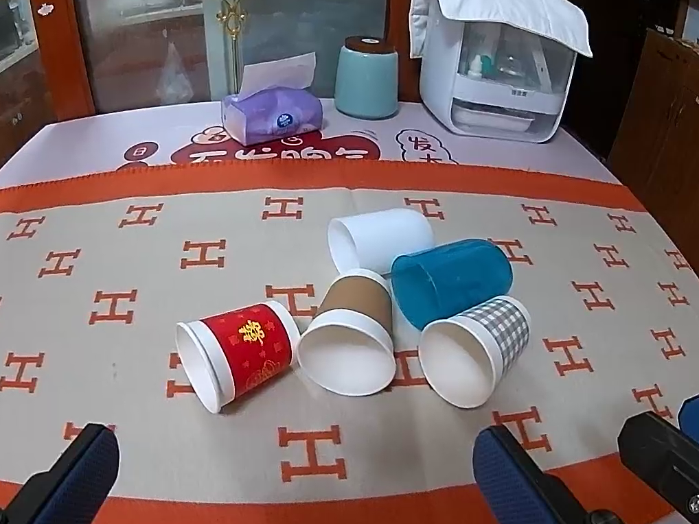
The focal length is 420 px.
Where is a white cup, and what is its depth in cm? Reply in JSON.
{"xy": [371, 242], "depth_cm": 36.9}
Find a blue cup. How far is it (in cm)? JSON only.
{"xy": [439, 282], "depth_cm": 32.7}
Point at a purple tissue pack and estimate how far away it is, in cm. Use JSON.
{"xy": [276, 112], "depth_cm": 58.3}
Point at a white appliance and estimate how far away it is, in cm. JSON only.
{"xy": [497, 40], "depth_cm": 52.6}
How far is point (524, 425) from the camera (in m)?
0.300
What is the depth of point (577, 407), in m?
0.307
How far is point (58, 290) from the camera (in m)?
0.402
